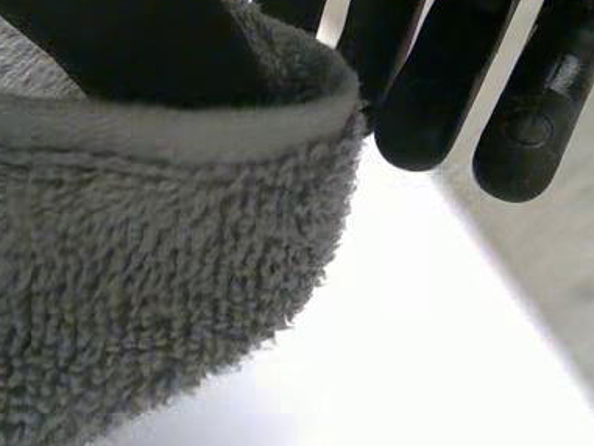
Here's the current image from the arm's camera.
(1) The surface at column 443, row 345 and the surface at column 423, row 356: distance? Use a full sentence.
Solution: The real-world distance between the surface at column 443, row 345 and the surface at column 423, row 356 is approximately 0.035 m.
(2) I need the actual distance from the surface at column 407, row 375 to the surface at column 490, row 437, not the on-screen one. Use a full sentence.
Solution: The surface at column 490, row 437 lies at a distance from the surface at column 407, row 375 of about 0.100 m.
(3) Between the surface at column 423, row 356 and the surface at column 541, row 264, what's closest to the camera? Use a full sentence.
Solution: Between the surface at column 423, row 356 and the surface at column 541, row 264, the one that comes first in depth is the surface at column 423, row 356.
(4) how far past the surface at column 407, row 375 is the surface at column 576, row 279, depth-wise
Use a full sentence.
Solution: Compared with the surface at column 407, row 375, the surface at column 576, row 279 is farther from the lens by 0.118 m.
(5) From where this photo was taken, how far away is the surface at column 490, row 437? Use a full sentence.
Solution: The z-distance from the camera to the surface at column 490, row 437 is 0.570 m.
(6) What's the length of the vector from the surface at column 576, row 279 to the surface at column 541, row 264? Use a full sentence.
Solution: A string stretched from the surface at column 576, row 279 to the surface at column 541, row 264 would measure 0.041 m.
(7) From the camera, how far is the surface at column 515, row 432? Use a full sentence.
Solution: The camera is separated from the surface at column 515, row 432 by 0.592 m.
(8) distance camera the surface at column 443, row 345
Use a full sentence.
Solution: The depth at the surface at column 443, row 345 is 0.607 m.
